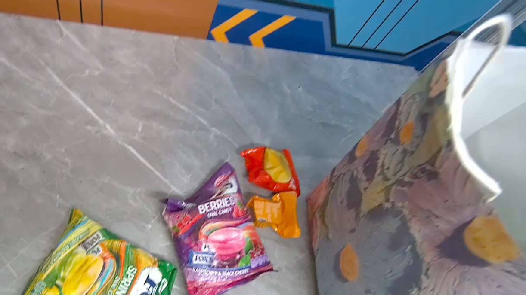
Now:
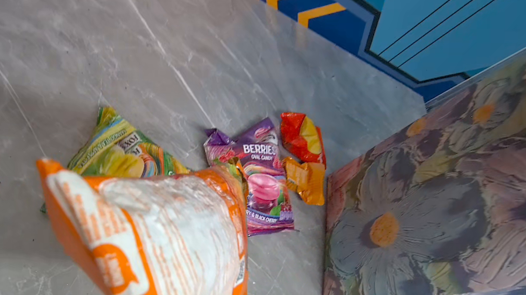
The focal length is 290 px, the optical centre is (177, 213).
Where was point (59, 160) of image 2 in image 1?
[27, 273]
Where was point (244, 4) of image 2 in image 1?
[189, 51]
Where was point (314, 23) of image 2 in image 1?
[269, 39]
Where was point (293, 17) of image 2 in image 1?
[245, 42]
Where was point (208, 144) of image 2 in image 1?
[166, 212]
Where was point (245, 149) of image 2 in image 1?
[201, 209]
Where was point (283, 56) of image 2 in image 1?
[239, 88]
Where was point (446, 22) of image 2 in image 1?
out of view
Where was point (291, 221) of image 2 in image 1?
[266, 263]
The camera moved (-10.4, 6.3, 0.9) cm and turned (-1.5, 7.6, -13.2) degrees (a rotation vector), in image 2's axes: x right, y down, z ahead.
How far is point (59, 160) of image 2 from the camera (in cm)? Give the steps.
In image 1: (27, 273)
Lens distortion: small
With the camera's turn undone = (27, 273) rotated by (1.5, -7.6, 13.2) degrees = (-35, 227)
Parallax in x = -35 - 59 = -94 px
Pixels from centre = -35 - 177 = -212 px
Depth = (focal length * move right - pixels from centre * move ahead) / parallax = (290 * (-10.4) - (-212) * 0.9) / (-94) = (-3016 - (-190.8)) / (-94) = -2825.2 / (-94) = 30.1 cm
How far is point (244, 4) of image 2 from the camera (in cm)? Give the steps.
In image 1: (189, 51)
Lens distortion: small, but non-square pixels can throw off triangulation
Depth ≈ 52.8 cm
